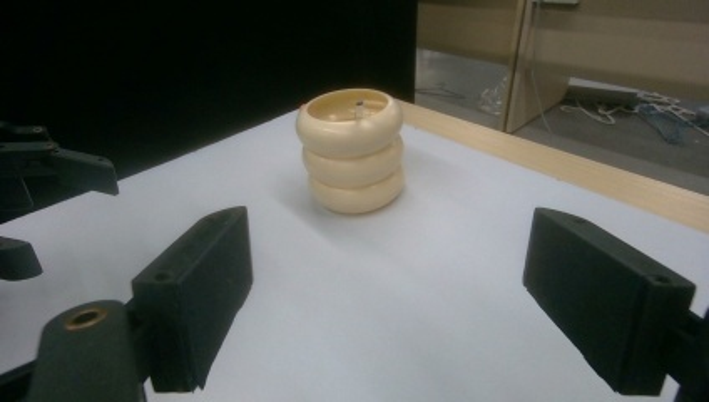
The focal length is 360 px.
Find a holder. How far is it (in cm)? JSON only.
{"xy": [353, 151], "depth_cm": 32.2}
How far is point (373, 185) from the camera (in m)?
0.35
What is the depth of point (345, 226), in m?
0.36
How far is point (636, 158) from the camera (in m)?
1.58
